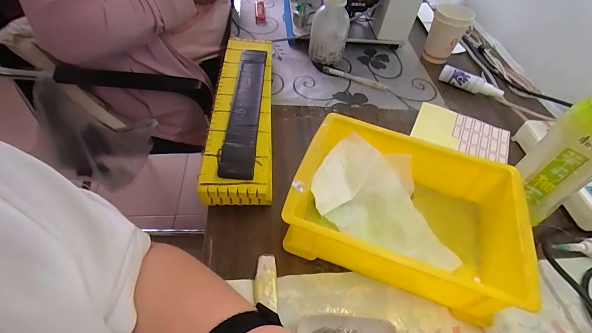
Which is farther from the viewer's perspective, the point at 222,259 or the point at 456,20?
the point at 456,20

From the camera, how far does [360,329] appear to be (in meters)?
0.30

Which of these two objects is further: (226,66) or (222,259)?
(226,66)

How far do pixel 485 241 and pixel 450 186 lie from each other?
85 mm

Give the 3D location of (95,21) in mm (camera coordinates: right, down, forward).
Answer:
(-336, -243, 527)

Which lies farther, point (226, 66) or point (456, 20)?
point (456, 20)

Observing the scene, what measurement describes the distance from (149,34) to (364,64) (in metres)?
0.42

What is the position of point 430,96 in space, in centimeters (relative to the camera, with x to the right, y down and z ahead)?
(25.4, -13.1, 59.1)

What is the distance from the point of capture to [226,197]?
376 mm

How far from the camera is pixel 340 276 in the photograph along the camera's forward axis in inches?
13.83

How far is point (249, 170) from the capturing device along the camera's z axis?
0.38 metres

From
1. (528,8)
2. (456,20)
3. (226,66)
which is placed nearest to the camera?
(226,66)

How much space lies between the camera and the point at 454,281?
0.946 ft

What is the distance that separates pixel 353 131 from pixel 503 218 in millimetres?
199

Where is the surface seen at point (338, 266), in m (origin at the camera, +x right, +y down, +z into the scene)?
(0.048, 0.113, 0.357)

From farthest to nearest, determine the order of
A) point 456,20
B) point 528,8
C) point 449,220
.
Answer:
point 528,8 → point 456,20 → point 449,220

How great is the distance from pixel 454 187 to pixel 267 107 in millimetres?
284

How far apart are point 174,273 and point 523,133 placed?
21.81 inches

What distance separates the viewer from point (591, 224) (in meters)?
0.40

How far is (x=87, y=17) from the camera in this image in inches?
19.36

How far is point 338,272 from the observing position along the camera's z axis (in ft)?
1.17

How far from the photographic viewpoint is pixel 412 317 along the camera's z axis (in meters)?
0.33

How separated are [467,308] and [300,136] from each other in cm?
30.0
